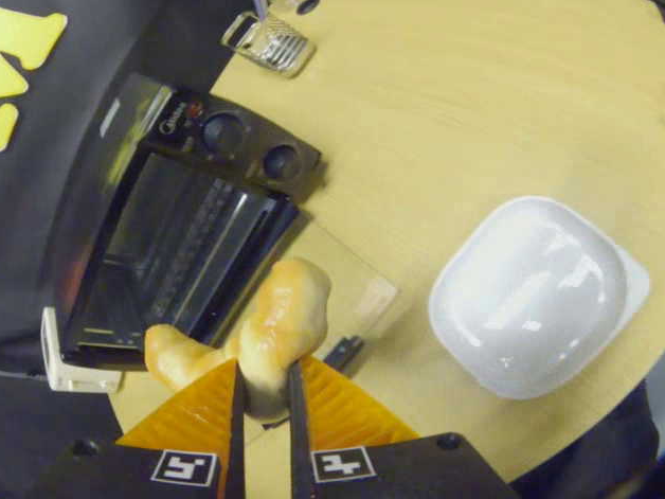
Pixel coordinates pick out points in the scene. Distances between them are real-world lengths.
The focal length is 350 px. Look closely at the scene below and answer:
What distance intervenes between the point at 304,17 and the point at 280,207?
0.433m

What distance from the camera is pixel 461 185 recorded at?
0.929ft

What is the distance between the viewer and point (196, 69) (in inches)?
24.19

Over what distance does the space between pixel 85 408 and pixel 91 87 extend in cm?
91.4

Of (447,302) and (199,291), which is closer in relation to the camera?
(447,302)

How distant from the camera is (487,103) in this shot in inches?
10.79

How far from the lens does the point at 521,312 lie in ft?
0.744

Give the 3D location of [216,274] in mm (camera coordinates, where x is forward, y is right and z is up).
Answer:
(360, -126, -33)

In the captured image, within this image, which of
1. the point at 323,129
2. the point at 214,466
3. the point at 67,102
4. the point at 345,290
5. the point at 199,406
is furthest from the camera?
the point at 67,102

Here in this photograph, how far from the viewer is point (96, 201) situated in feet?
0.841

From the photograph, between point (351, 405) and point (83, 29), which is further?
point (83, 29)

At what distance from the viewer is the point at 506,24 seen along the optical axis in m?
0.258

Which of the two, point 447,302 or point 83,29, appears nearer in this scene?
point 447,302

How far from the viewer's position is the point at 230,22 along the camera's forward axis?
1.940 feet

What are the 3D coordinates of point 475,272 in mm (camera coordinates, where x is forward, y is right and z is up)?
(258, 117, -23)

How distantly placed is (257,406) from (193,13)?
0.820 meters

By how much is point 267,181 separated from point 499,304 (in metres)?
0.238

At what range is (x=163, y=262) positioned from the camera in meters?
0.408

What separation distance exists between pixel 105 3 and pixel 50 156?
41.2 centimetres

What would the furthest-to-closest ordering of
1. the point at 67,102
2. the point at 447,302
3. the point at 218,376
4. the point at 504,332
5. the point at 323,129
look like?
the point at 67,102 > the point at 323,129 > the point at 447,302 > the point at 504,332 > the point at 218,376

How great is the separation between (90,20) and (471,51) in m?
0.716

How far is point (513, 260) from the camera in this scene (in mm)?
241

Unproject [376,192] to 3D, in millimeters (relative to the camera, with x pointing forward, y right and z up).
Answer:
(334, 45, 63)
